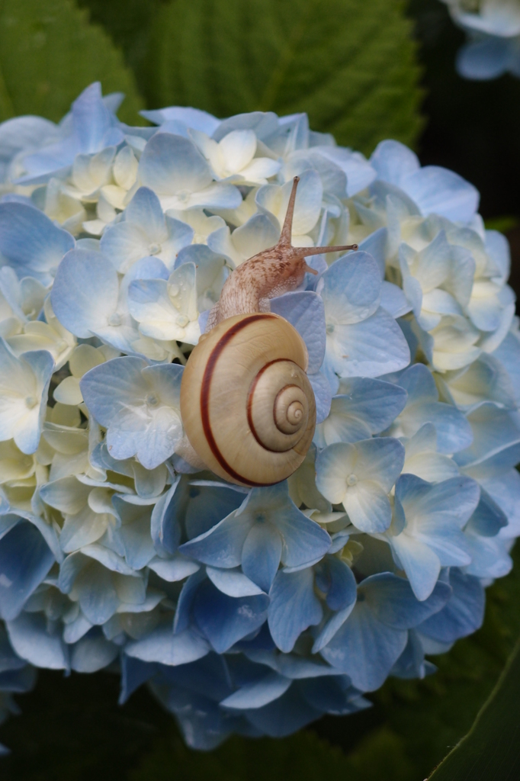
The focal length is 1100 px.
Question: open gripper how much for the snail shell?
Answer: approx. 2.7 centimetres

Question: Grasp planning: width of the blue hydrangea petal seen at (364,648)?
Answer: approx. 1.9 centimetres

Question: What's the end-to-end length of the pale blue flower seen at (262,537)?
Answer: approx. 2.9 centimetres

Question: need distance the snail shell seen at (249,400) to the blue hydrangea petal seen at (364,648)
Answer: approx. 6.2 centimetres

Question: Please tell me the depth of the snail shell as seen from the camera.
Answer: approx. 22.7 centimetres

